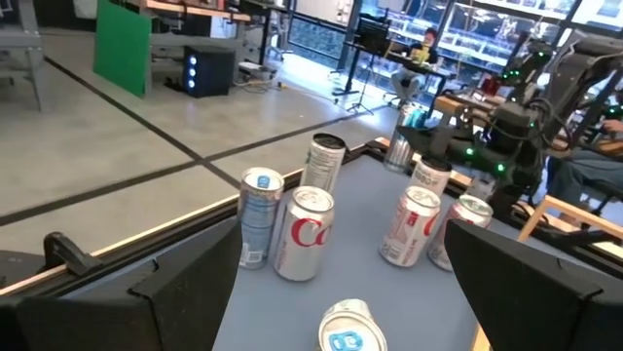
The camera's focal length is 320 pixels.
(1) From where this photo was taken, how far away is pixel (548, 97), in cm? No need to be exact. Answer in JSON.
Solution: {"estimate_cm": 56}
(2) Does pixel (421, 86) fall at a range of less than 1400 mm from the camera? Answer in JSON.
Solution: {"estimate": false}
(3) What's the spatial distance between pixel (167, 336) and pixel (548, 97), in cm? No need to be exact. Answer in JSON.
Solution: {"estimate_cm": 69}
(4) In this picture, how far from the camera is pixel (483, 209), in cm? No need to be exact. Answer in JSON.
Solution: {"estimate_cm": 48}
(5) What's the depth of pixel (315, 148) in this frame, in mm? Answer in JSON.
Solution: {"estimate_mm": 487}
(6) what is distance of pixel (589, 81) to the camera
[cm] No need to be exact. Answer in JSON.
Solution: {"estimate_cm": 53}
